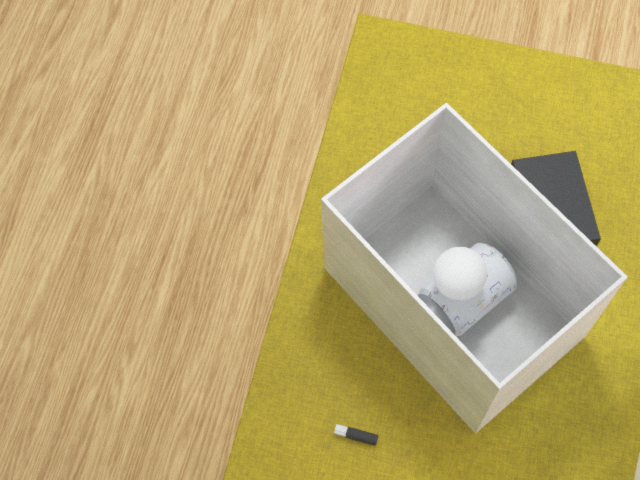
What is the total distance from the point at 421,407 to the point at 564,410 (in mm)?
184

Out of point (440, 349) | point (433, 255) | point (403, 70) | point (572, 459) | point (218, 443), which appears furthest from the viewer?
point (218, 443)

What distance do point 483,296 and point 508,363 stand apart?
10.4 cm

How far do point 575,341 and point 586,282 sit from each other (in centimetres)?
10.5

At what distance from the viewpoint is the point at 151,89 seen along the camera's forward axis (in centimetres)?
254.5

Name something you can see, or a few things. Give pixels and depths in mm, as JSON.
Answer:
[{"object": "plug", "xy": [356, 434], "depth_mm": 1300}]

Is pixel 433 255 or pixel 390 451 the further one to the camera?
pixel 433 255

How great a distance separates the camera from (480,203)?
1348 millimetres

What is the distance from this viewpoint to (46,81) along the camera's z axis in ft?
8.402

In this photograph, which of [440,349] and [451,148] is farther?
[451,148]

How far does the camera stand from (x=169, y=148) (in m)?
2.478

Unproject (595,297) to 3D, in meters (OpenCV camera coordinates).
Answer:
(0.336, 0.070, 1.246)

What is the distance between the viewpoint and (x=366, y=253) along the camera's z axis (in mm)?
1193

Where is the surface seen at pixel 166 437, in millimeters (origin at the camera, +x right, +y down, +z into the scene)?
(-330, 425, 2200)

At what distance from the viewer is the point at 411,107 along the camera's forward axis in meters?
1.501

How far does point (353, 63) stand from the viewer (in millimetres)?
1533

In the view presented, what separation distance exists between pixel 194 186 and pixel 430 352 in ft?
4.266

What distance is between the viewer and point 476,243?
1353 mm
